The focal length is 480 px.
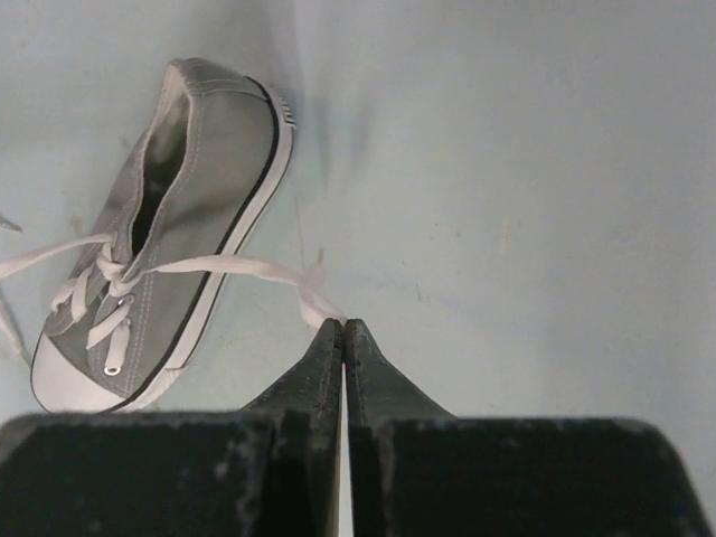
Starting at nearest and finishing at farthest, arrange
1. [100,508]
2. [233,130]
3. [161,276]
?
[100,508], [233,130], [161,276]

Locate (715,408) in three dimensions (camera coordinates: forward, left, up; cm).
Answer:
(23.2, -17.0, -6.7)

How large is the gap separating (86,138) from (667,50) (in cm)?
33.3

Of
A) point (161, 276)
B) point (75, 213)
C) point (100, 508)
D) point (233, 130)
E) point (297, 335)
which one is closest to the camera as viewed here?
point (100, 508)

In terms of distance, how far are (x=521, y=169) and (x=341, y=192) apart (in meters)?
0.10

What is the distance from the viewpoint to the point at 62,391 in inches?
11.43

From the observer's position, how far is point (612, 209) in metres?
0.23

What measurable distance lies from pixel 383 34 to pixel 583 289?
0.541ft

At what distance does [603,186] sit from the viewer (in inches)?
9.11

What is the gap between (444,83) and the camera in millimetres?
245

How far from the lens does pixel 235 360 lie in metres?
0.31

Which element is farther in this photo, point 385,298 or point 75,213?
point 75,213

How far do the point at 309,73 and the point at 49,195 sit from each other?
0.21 m

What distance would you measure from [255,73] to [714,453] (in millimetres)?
309

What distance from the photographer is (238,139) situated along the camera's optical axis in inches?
8.92

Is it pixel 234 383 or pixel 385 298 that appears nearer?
pixel 385 298

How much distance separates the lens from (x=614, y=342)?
0.24 m

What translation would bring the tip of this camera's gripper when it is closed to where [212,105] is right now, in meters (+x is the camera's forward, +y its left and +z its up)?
(0.055, 0.058, 0.088)

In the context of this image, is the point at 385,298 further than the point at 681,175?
Yes

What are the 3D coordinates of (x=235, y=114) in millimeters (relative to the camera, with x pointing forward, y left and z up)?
(218, 56, 70)

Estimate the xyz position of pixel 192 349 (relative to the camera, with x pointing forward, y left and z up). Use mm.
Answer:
(299, 104, -51)

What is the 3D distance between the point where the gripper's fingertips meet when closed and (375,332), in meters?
0.13

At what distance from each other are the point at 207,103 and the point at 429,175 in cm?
11.5

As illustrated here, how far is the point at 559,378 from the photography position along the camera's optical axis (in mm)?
250

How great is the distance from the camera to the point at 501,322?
0.26 m

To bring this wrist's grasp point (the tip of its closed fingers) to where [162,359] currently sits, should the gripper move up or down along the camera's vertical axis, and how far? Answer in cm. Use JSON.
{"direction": "down", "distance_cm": 3.5}

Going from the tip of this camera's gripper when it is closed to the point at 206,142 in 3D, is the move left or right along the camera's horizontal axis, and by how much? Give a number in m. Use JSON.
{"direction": "left", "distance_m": 0.063}
